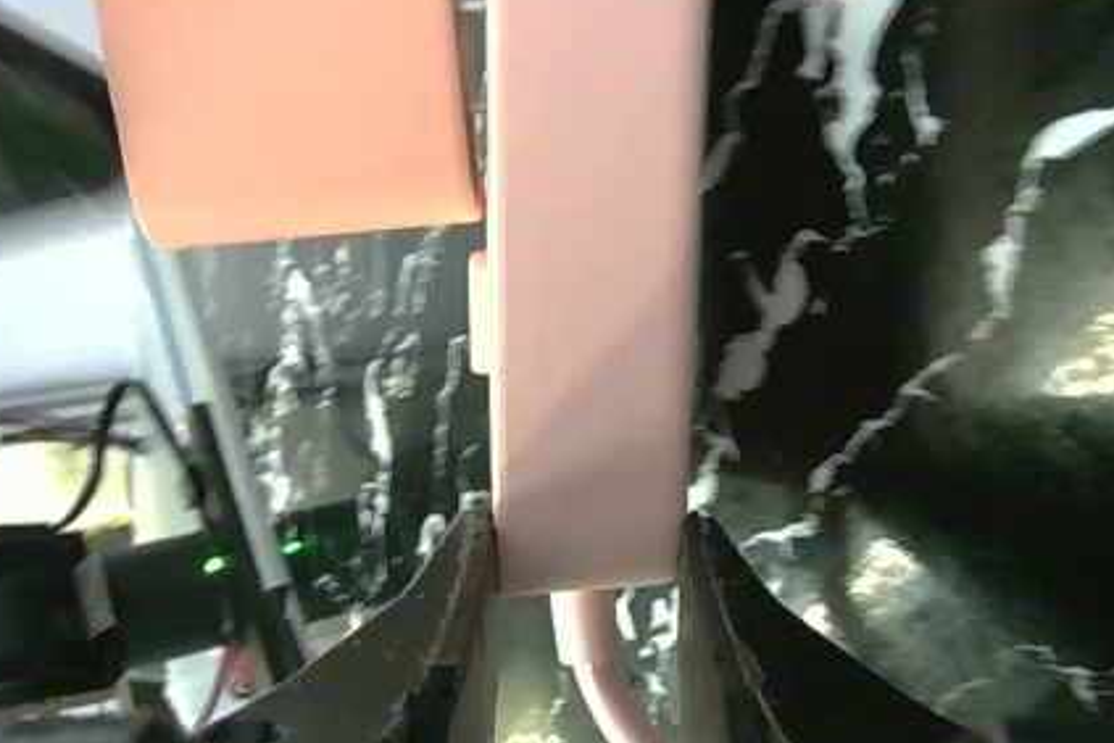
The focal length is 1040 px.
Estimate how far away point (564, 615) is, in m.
0.16
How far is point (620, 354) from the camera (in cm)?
13.4
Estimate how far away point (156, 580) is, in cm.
50.9
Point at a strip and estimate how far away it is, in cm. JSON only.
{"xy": [593, 151], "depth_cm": 12.7}
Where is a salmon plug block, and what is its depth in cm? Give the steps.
Pixel: (277, 59)
Edge pixels: (110, 81), (455, 44)
Size in the image = √((455 − 110)² + (81 − 44)²) = 347 px
Real size ≈ 4.2 cm
Depth = focal length × real size / size in the image = 1040 × 4.2 / 347 = 12.6 cm
